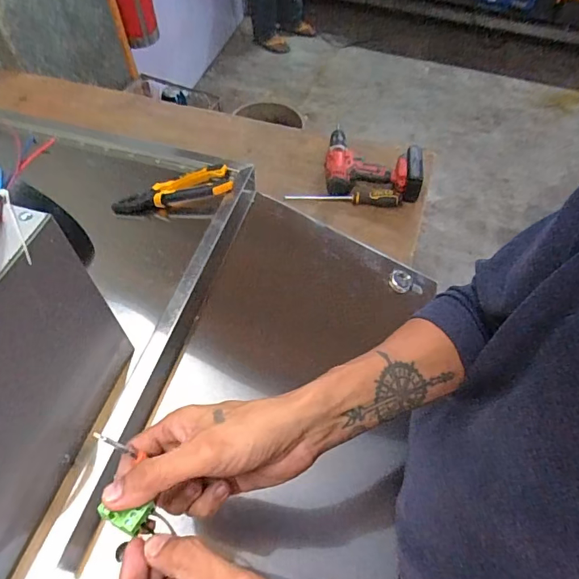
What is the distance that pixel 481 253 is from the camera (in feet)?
5.882

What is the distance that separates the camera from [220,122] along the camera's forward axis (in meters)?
1.086

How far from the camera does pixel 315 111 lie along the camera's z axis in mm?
2279

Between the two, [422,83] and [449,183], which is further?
[422,83]

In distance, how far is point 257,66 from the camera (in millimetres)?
2521

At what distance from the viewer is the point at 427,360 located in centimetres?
38.6

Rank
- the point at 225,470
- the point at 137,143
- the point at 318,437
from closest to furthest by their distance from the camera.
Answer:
the point at 225,470
the point at 318,437
the point at 137,143

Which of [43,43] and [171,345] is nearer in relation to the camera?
[171,345]

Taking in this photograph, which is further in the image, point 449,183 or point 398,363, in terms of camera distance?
point 449,183

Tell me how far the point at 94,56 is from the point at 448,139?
159.2 cm

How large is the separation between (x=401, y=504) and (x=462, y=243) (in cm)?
153.8

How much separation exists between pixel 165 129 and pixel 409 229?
0.641 metres

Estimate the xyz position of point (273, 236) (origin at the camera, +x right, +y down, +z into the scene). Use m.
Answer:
(-0.024, -0.080, 0.667)

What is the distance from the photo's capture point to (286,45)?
259.8cm

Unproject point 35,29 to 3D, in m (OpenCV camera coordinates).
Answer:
(-0.689, -0.704, 1.198)

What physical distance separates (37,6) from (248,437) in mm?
1373

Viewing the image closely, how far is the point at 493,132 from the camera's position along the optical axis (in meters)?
2.184

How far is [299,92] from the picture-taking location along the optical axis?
2352mm

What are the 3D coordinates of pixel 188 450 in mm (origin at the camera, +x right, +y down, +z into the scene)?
(-66, 105, 288)

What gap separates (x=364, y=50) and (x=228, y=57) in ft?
2.649

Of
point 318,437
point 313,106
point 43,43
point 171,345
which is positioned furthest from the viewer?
point 313,106

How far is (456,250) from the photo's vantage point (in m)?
1.813

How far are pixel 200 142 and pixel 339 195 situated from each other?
379 mm
